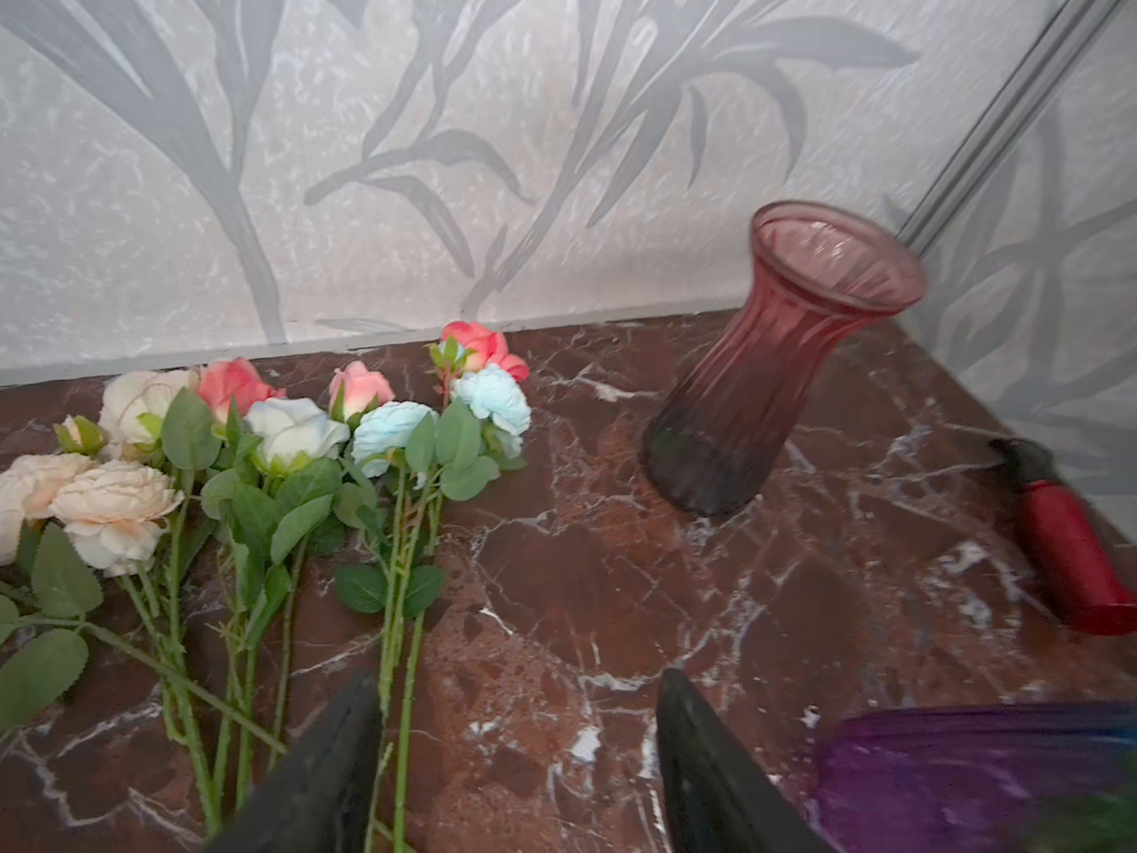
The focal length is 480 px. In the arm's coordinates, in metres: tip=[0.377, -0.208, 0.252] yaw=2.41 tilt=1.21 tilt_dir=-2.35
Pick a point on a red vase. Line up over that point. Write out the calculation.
Red vase: at (692, 446)
Where the gripper would land: (462, 825)
Gap right in the picture ≈ 0.162 m
Gap up in the picture ≈ 0.212 m
Picture right, in the arm's axes = (cos(yaw), sin(yaw)) = (cos(2.41), sin(2.41)) = (-0.744, 0.668)
Picture up, in the arm's axes = (-sin(yaw), cos(yaw)) = (-0.668, -0.744)
Move = gap right * picture right + gap up * picture up = 0.162 * (-0.744, 0.668) + 0.212 * (-0.668, -0.744) = (-0.262, -0.050) m
Target = tip + move = (0.377, -0.208) + (-0.262, -0.050) = (0.115, -0.258) m
Length of the move = sqrt((-0.262)^2 + (-0.050)^2) = 0.267 m
Lined up before the move (within 0.02 m)? 0.267 >= 0.02, so no
